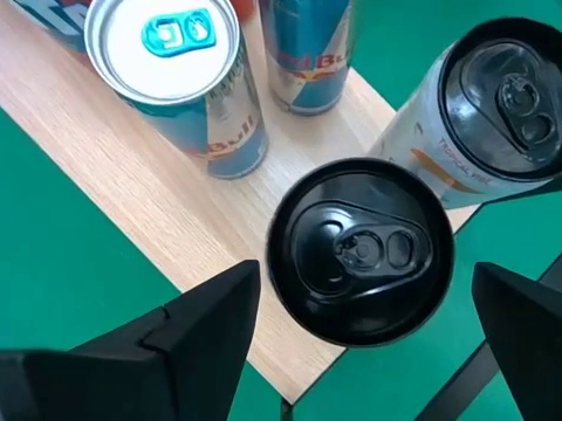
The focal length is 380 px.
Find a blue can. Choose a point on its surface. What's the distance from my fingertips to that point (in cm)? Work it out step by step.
Where the fingertips would meet: at (370, 278), depth ≈ 10.9 cm
Blue can: at (307, 25), depth ≈ 16.4 cm
Ahead = object depth − fingertip depth = 16.4 − 10.9 = 5.5 cm
Right of the fingertips ≈ -2.2 cm
Down from the fingertips ≈ -10.0 cm
Distance = √(ahead² + right² + down²) = √(5.5² + (-2.2)² + (-10.0)²) = 11.6 cm
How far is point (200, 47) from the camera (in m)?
0.133
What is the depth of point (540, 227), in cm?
32.7
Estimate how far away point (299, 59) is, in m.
0.191
